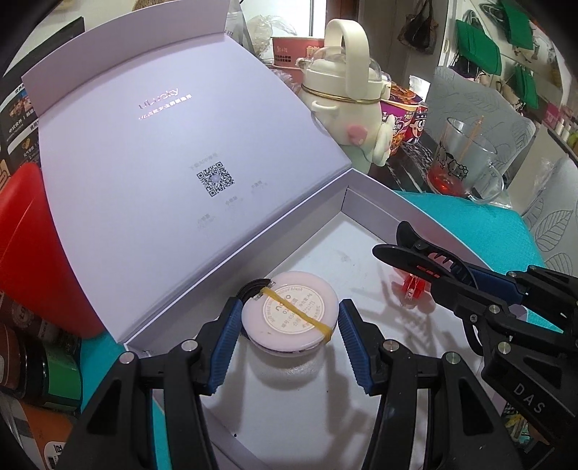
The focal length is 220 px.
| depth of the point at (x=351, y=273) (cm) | 18.4 |
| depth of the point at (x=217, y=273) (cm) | 12.6 |
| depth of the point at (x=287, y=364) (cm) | 14.2 |
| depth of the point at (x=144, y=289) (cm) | 10.4 |
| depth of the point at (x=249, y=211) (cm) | 13.6 |
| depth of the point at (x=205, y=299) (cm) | 13.2 |
